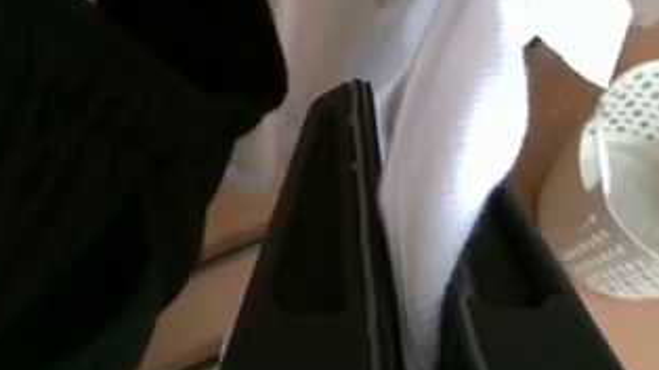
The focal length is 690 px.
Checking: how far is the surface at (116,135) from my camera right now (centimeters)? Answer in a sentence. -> The z-distance from the camera to the surface at (116,135) is 27.9 cm.
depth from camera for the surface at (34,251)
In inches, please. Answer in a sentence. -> The surface at (34,251) appears at a camera distance of 10.1 in.
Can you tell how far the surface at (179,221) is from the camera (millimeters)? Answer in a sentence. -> In this image, the depth of the surface at (179,221) is roughly 331 mm.
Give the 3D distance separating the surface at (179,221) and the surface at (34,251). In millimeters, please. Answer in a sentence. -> The vector from the surface at (179,221) to the surface at (34,251) has a length of 85 mm.
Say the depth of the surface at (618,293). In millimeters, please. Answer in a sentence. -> Relative to the camera, the surface at (618,293) sits at a depth of 1266 mm.
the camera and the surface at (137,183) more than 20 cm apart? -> Yes
